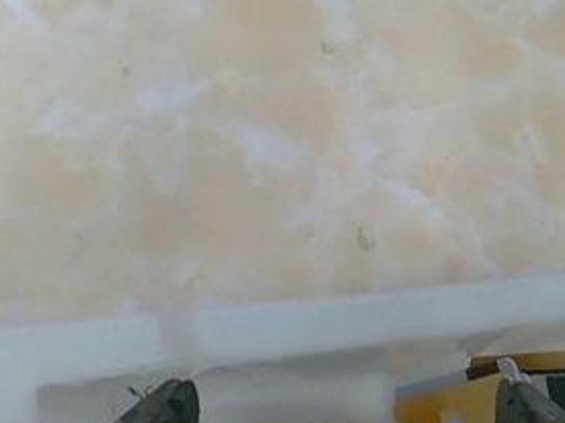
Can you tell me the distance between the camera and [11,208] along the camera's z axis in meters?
0.23

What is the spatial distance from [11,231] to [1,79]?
1.68 inches

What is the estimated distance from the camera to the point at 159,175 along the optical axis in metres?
0.25

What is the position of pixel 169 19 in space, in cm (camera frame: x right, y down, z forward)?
(-3.2, -5.5, 26.8)

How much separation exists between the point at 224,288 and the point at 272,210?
1.10 inches

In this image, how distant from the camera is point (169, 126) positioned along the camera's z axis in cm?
25.6

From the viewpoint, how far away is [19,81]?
247mm

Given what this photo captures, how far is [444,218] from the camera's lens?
27.4 cm

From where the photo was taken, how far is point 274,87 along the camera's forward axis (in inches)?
10.67

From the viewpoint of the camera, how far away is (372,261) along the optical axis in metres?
0.26

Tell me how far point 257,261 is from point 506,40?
4.92 inches

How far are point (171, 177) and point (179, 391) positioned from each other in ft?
0.38

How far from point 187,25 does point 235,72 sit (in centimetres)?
1.9

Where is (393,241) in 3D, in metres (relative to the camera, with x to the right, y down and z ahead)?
(0.034, 0.009, 0.266)

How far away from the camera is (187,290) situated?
241 millimetres

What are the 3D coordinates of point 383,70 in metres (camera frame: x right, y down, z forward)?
(0.033, -0.044, 0.286)

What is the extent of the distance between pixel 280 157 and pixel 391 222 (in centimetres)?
3.9

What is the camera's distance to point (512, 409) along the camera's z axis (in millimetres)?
133
